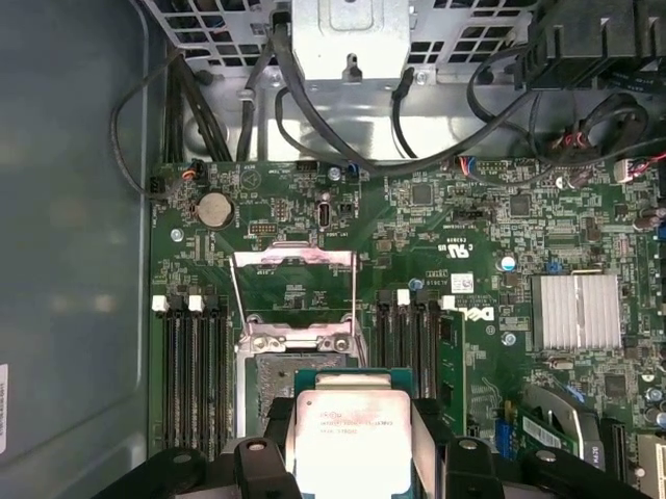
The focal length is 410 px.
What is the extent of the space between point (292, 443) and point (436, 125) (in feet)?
0.68

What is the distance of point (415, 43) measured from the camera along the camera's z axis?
0.24m

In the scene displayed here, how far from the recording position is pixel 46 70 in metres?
0.16

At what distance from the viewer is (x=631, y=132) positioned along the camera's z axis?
24.1 centimetres

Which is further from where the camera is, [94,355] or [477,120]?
[477,120]

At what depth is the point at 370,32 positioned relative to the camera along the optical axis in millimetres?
168

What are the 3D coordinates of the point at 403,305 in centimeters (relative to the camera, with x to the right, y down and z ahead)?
(4.0, 2.8, 23.0)

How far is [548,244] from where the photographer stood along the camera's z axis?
24.3cm

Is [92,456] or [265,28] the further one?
[265,28]

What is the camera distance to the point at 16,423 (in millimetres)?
146

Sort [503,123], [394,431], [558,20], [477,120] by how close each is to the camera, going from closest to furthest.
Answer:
[394,431], [558,20], [503,123], [477,120]

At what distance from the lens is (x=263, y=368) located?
0.24 m

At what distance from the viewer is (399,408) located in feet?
0.49

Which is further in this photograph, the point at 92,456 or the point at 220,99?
the point at 220,99

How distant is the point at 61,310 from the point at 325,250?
13.5cm

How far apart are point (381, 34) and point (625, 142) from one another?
174 mm

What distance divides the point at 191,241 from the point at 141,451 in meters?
0.12

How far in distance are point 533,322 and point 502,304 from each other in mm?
21

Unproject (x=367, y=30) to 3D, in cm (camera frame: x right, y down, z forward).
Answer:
(1.5, -9.2, 16.8)

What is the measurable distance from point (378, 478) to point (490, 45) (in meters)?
0.23

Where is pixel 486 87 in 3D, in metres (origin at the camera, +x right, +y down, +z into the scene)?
(0.101, -0.108, 0.265)

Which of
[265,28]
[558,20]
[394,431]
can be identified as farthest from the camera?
[265,28]

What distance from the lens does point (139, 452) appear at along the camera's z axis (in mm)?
236
